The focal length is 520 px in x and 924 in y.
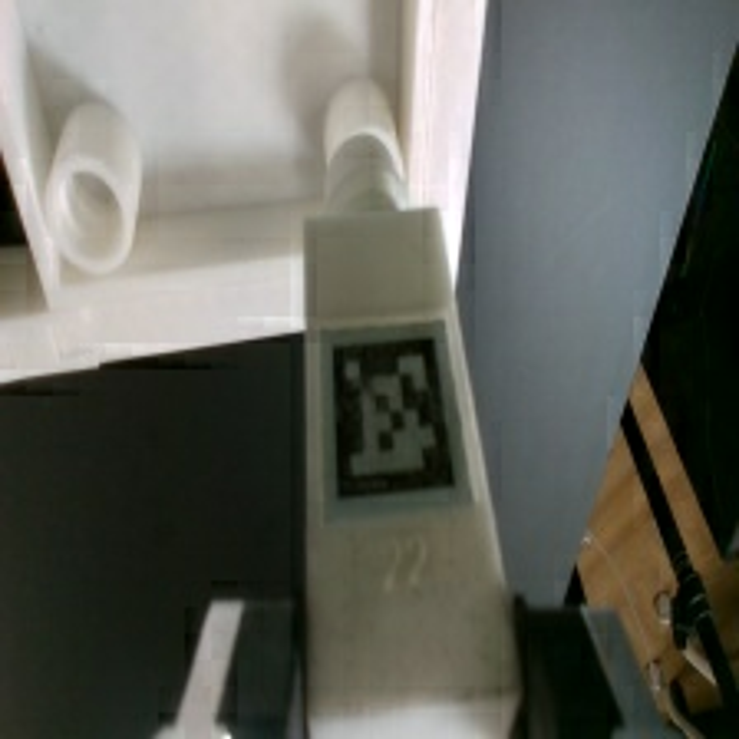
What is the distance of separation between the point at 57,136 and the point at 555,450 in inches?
12.55

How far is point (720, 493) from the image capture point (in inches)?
45.52

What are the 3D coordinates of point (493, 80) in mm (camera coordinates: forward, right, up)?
(249, 56, 76)

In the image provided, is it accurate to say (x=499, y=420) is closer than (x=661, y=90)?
No

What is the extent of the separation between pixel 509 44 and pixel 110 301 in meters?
0.192

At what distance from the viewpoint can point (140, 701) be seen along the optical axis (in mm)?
417

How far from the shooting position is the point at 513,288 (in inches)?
12.02

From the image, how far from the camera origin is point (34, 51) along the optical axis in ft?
0.675

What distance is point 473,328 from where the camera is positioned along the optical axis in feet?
1.026

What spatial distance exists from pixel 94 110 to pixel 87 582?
20.7 cm

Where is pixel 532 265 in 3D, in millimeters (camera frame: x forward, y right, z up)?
(301, 91, 32)

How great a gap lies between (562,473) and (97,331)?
0.311 meters

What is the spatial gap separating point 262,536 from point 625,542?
1743mm

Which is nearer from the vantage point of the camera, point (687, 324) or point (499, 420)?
point (499, 420)

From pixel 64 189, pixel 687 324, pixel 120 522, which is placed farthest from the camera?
pixel 687 324

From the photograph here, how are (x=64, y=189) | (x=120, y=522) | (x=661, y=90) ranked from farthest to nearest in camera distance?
1. (x=120, y=522)
2. (x=661, y=90)
3. (x=64, y=189)

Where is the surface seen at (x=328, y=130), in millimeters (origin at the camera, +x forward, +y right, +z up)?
(231, -21, 58)

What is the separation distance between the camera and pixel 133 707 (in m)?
0.418

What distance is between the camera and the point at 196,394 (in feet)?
0.975

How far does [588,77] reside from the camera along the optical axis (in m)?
0.258

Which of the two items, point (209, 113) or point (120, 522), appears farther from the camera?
point (120, 522)

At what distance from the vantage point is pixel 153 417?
0.981 ft

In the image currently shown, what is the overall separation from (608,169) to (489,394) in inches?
4.06
